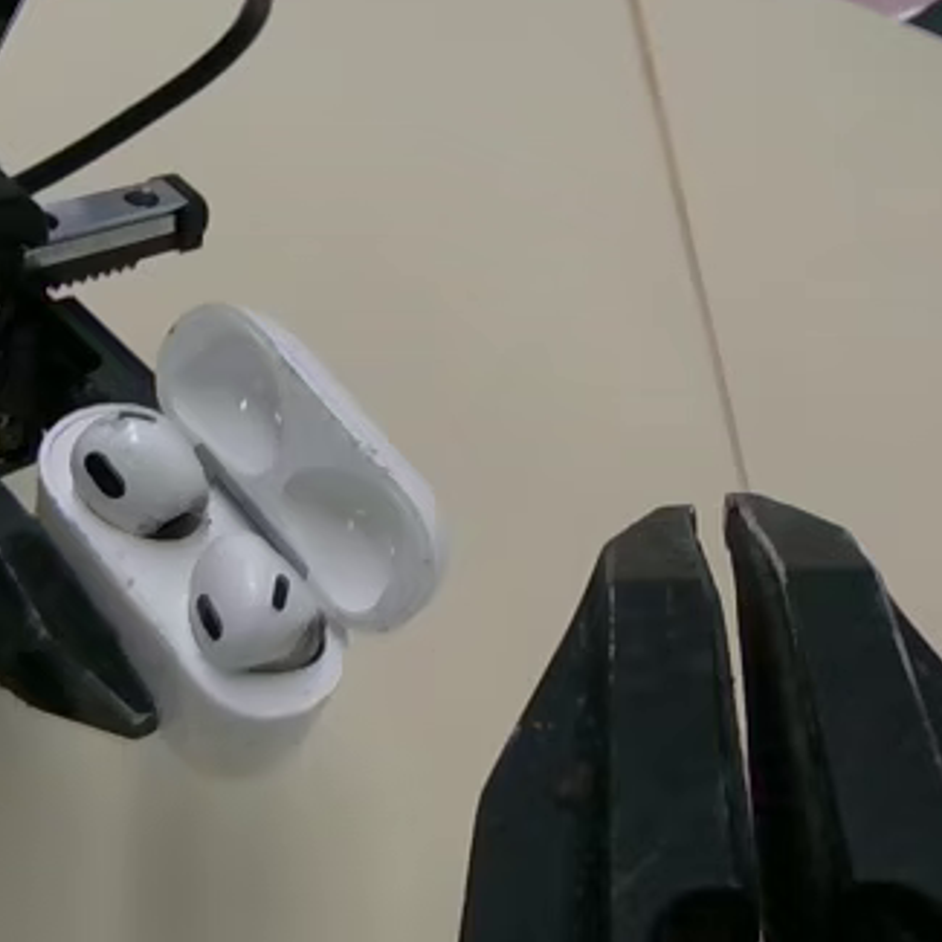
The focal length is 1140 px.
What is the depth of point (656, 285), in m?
0.48
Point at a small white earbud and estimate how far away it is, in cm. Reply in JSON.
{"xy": [140, 476], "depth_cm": 15.0}
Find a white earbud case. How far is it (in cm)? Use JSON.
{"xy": [308, 476], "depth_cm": 15.4}
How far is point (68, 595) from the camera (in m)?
0.15
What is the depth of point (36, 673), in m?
0.15
